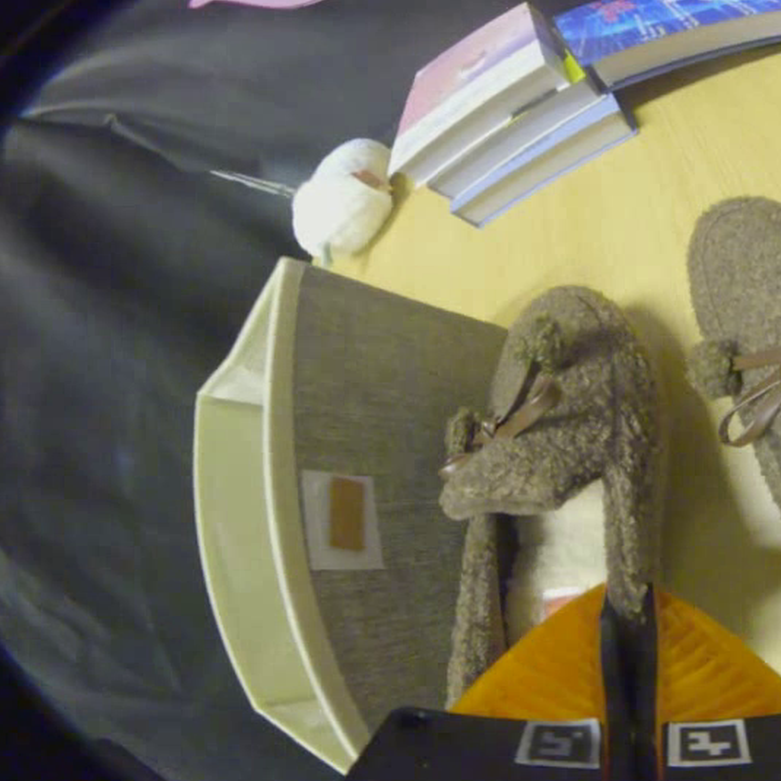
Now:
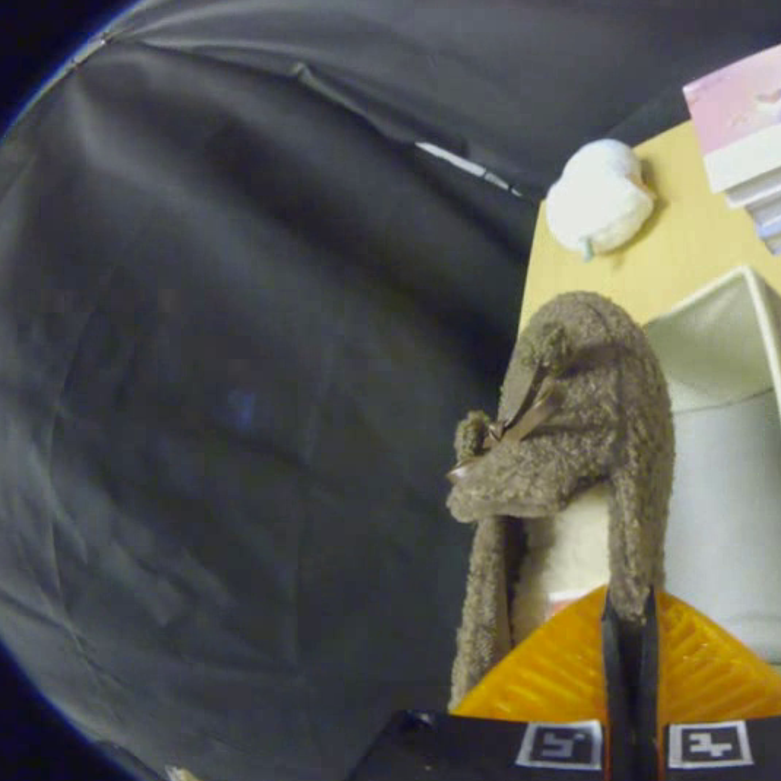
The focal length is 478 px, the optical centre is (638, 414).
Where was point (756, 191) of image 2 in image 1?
[438, 162]
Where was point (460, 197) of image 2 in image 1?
[254, 219]
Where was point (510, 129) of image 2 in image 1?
[291, 142]
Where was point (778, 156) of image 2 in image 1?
[448, 122]
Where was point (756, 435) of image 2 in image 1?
hidden
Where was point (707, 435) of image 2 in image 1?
hidden
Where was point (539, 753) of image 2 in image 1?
on the gripper
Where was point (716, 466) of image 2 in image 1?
hidden
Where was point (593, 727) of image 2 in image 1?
on the gripper
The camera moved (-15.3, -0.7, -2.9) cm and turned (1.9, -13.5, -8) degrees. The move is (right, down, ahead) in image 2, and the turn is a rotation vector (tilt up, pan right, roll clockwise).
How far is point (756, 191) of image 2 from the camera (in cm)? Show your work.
Same point in image 1: (438, 162)
Lens distortion: too large to triangulate
Depth by eye ≈ 35.8 cm
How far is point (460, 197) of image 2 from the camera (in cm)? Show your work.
Same point in image 1: (254, 219)
Lens distortion: too large to triangulate
Depth by eye ≈ 74.7 cm
